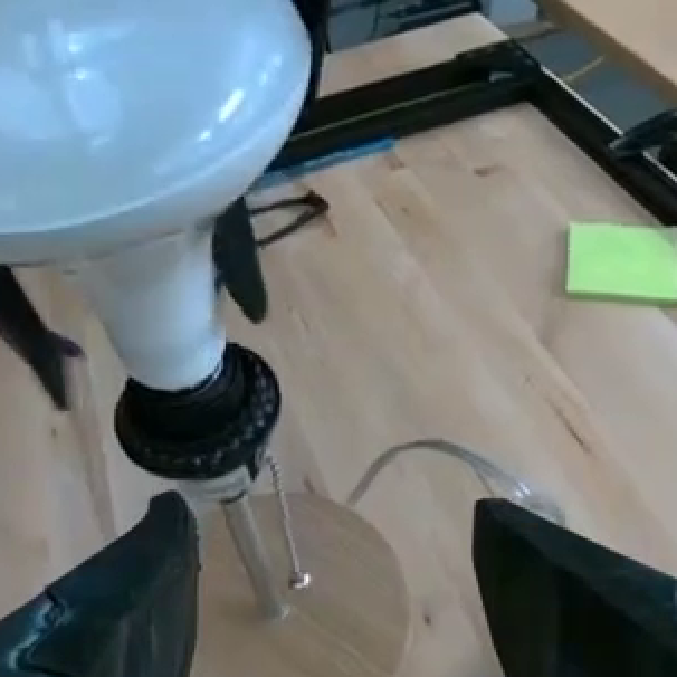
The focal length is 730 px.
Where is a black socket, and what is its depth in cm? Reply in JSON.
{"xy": [197, 418], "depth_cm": 23.2}
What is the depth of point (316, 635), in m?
0.36
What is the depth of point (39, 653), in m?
0.06
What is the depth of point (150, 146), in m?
0.14
